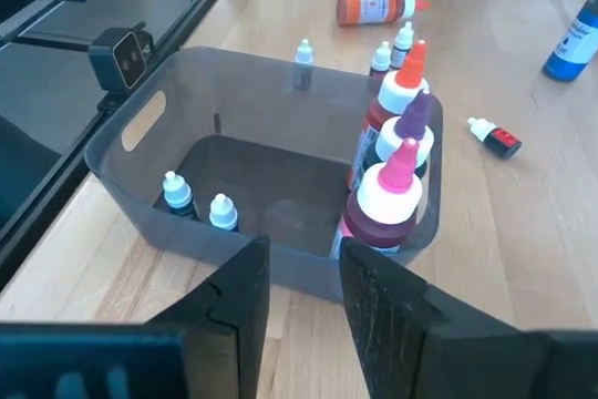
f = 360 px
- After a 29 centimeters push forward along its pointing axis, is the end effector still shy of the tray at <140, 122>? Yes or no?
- No
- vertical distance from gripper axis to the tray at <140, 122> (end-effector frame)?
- Up by 1.6 centimeters
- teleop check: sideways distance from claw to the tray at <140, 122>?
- Left by 10.9 centimeters
